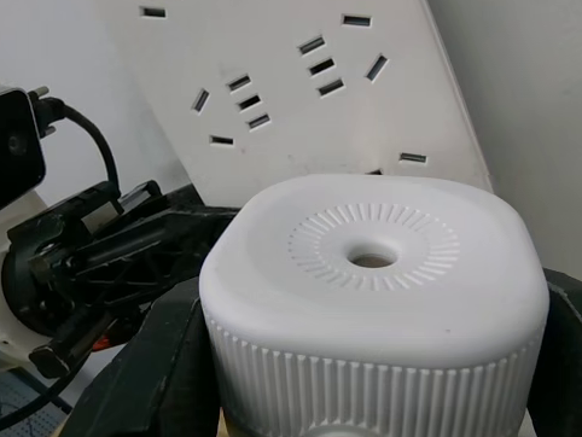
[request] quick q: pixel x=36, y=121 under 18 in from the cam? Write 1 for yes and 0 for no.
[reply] 1
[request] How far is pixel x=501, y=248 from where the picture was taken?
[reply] Approximately 77 mm
